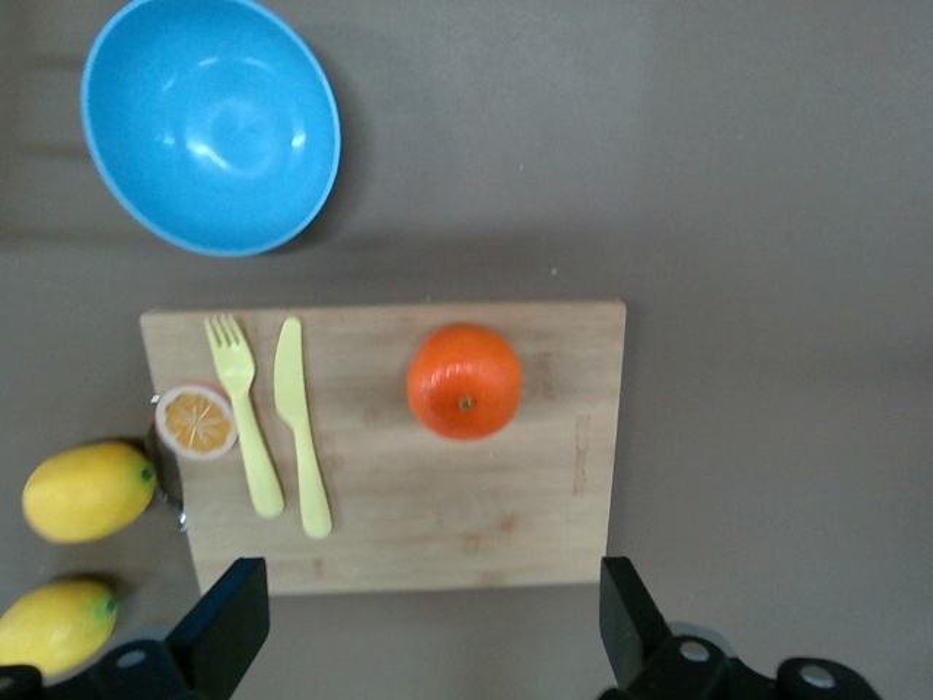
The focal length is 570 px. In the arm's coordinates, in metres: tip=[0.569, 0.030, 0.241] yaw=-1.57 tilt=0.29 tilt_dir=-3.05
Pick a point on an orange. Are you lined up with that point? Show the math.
Orange: at (464, 372)
Spot straight below the gripper: (444, 336)
Gap right in the picture ≈ 0.011 m
Gap up in the picture ≈ -0.015 m
Picture right, in the arm's axes = (cos(yaw), sin(yaw)) = (cos(-1.57), sin(-1.57)) = (0.001, -1.000)
Picture up, in the arm's axes = (-sin(yaw), cos(yaw)) = (1.000, 0.001)
Move = gap right × picture right + gap up × picture up = 0.011 × (0.001, -1.000) + (-0.015) × (1.000, 0.001) = (-0.015, -0.011) m
New position = tip + move = (0.569, 0.030) + (-0.015, -0.011) = (0.554, 0.019) m
Length of the move = √((-0.015)² + (-0.011)²) = 0.019 m
Lined up (within 0.02 m)? 0.019 < 0.02, so yes
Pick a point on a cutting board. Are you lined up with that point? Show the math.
Cutting board: at (506, 509)
Spot straight below the gripper: (444, 336)
Gap right in the picture ≈ 0.041 m
Gap up in the picture ≈ -0.153 m
Picture right, in the arm's axes = (cos(yaw), sin(yaw)) = (cos(-1.57), sin(-1.57)) = (0.001, -1.000)
Picture up, in the arm's axes = (-sin(yaw), cos(yaw)) = (1.000, 0.001)
Move = gap right × picture right + gap up × picture up = 0.041 × (0.001, -1.000) + (-0.153) × (1.000, 0.001) = (-0.153, -0.041) m
New position = tip + move = (0.569, 0.030) + (-0.153, -0.041) = (0.416, -0.011) m
Length of the move = √((-0.153)² + (-0.041)²) = 0.158 m
Lined up (within 0.02 m)? 0.158 ≥ 0.02, so no
